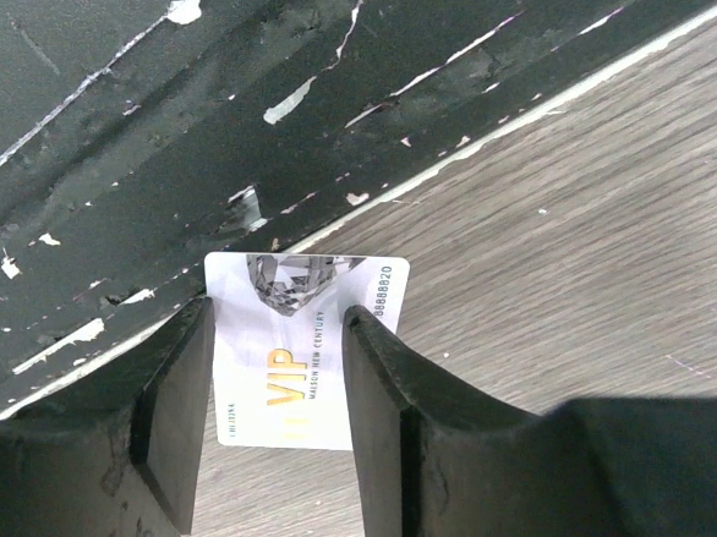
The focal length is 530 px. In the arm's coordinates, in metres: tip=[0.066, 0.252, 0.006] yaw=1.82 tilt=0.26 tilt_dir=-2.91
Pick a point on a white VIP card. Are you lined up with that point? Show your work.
White VIP card: at (284, 295)
Where the gripper would land: (276, 312)
Error right in the image ≈ 0.002 m
Error up in the image ≈ 0.007 m
Image right, in the arm's axes = (cos(yaw), sin(yaw)) = (cos(1.82), sin(1.82)) = (-0.247, 0.969)
Image up, in the arm's axes = (-sin(yaw), cos(yaw)) = (-0.969, -0.247)
Move = error right × image right + error up × image up = 0.002 × (-0.247, 0.969) + 0.007 × (-0.969, -0.247) = (-0.007, 0.000) m
New position = tip + move = (0.066, 0.252) + (-0.007, 0.000) = (0.059, 0.252) m
Length of the move = √((-0.007)² + 0.000²) = 0.007 m
Lined up (within 0.02 m)? 0.007 < 0.02, so yes
